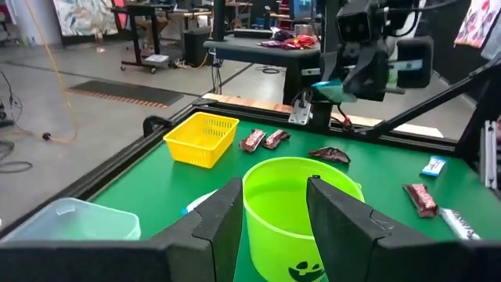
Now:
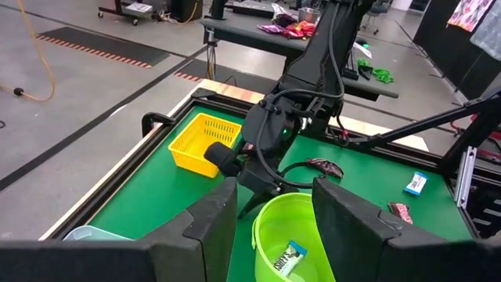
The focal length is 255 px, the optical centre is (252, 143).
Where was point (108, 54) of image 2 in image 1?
[128, 99]
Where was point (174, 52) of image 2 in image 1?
[188, 92]
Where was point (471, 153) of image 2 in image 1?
[490, 128]
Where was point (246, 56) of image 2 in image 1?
[255, 92]
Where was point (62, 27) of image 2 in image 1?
[89, 81]
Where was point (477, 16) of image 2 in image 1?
[484, 31]
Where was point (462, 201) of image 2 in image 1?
[490, 181]
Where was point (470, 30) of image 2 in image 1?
[479, 45]
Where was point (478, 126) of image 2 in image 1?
[490, 98]
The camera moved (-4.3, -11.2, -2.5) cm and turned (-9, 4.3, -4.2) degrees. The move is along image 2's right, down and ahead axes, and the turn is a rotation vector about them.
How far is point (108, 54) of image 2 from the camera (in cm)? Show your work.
In image 1: (128, 99)
Lens distortion: small
Without the rotation = (128, 99) rotated by (9, -4.3, 4.2) degrees = (103, 43)
Parallax in y = 43 - 54 = -11 px
Pixels from centre = 43 - 143 = -100 px
Depth = (focal length * move down - pixels from centre * move ahead) / parallax = (255 * (-11.2) - (-100) * (-2.5)) / (-11) = (-2856 - 250) / (-11) = -3106 / (-11) = 282.4 cm
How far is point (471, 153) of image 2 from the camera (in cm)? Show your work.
In image 1: (490, 128)
Lens distortion: small
Without the rotation = (490, 128) rotated by (9, -4.3, 4.2) degrees = (462, 106)
Parallax in y = 106 - 153 = -47 px
Pixels from centre = 106 - 143 = -37 px
Depth = (focal length * move down - pixels from centre * move ahead) / parallax = (255 * (-11.2) - (-37) * (-2.5)) / (-47) = (-2856 - 92.5) / (-47) = -2948.5 / (-47) = 62.7 cm
